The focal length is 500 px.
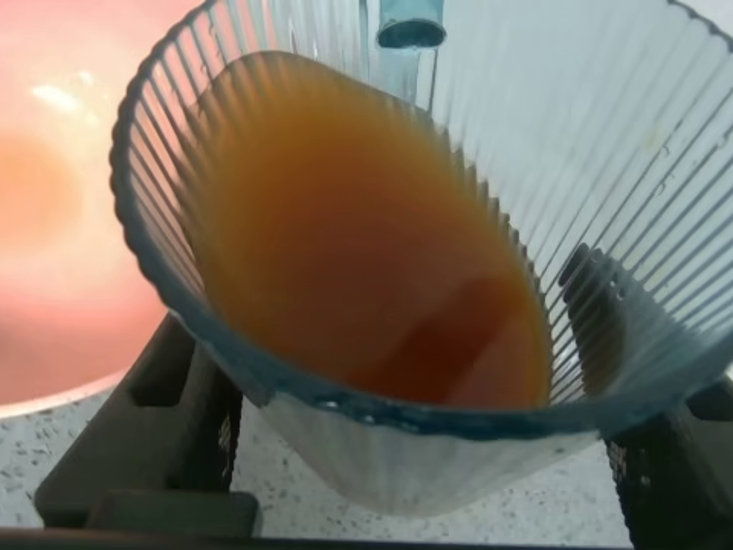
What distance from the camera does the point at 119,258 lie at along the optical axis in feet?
0.60

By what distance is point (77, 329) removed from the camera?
0.530 ft

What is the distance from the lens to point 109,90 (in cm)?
18.1

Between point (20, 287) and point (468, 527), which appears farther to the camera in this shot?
point (468, 527)

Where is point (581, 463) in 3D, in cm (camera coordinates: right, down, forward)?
(14.4, 12.7, 32.8)

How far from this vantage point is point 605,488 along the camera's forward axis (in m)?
0.34

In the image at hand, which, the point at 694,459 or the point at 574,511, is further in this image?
the point at 574,511

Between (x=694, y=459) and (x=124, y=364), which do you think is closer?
(x=694, y=459)

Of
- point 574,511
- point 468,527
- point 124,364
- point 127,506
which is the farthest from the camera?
point 574,511

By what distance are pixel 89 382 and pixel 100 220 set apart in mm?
82

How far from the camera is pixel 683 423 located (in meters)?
0.08

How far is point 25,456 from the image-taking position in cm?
17.2

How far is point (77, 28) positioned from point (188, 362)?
0.484ft

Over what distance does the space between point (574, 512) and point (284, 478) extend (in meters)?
0.21

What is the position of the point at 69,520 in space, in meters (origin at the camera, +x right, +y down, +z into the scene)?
(-0.037, 0.031, 0.062)

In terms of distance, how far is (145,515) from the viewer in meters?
0.06

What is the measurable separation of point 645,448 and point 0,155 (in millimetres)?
213

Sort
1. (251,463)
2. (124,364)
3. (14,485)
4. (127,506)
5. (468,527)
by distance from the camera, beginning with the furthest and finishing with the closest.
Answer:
(468,527), (251,463), (14,485), (124,364), (127,506)

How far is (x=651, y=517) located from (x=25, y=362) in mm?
155

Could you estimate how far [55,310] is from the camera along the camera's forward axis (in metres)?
0.17

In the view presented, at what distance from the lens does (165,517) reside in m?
0.06

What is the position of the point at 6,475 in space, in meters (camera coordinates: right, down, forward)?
(-0.123, 0.069, 0.169)
